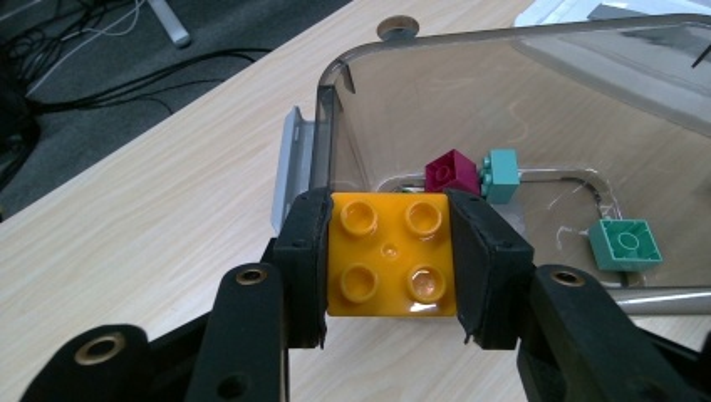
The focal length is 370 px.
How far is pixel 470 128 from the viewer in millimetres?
281

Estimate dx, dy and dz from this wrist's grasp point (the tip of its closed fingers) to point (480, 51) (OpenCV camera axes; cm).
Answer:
(6.7, -10.0, 10.9)

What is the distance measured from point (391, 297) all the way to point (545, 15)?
426mm

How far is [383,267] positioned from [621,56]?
0.23 metres

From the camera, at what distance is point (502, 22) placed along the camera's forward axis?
409mm

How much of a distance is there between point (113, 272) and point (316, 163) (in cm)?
24.6

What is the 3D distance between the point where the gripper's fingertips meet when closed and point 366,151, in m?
0.18

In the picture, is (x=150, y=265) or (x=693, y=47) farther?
(x=150, y=265)

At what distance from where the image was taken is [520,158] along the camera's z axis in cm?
31.1

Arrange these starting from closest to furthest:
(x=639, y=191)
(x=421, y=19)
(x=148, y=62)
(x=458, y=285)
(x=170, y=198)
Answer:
(x=458, y=285) → (x=639, y=191) → (x=170, y=198) → (x=421, y=19) → (x=148, y=62)

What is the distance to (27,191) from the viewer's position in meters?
1.19

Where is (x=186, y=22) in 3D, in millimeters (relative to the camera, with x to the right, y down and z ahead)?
(-707, -752, 1517)

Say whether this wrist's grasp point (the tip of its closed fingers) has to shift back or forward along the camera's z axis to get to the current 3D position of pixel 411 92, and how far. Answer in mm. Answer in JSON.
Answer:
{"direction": "forward", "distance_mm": 136}

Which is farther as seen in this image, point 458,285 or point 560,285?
point 458,285

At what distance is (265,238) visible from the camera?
12.46 inches

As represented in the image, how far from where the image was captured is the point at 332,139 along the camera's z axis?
0.21 meters

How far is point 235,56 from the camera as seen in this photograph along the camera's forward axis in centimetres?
137.4

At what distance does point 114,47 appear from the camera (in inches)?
59.06

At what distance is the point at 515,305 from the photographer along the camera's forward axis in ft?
0.24

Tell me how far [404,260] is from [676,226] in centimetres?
29.7

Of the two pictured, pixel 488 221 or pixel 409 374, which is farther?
pixel 409 374

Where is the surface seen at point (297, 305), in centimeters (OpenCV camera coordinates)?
(-1.2, 2.2, 7.6)

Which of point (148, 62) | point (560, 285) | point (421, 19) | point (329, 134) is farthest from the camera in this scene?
point (148, 62)

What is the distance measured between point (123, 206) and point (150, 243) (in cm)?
5.8

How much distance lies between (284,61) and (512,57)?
28.0 centimetres

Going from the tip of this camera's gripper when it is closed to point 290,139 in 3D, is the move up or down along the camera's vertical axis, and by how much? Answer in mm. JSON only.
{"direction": "up", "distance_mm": 44}

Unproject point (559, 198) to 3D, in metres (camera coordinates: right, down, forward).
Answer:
(0.168, -0.002, 0.298)
